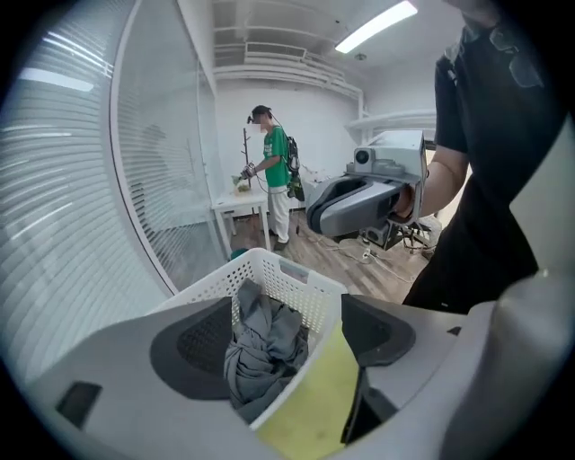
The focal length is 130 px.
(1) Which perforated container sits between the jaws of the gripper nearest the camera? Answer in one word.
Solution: Basket
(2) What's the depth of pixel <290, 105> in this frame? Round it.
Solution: ~2.1m
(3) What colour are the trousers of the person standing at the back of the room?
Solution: The trousers are white.
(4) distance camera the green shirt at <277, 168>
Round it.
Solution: ~1.4m
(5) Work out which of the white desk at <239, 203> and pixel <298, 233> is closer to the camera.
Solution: The white desk at <239, 203>
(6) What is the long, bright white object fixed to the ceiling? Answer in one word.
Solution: Light
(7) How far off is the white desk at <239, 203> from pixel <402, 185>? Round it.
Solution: ~1.5m
